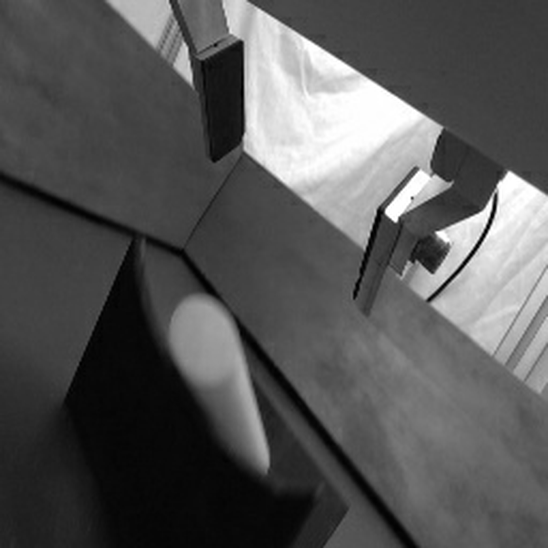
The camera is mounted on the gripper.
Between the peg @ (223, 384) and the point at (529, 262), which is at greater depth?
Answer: the point at (529, 262)
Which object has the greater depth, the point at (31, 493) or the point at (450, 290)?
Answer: the point at (450, 290)
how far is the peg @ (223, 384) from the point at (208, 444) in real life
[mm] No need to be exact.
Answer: 17 mm
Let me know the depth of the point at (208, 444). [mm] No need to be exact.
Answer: 121 mm
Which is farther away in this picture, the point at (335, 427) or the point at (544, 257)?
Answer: the point at (544, 257)
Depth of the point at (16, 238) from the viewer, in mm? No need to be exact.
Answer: 246 mm
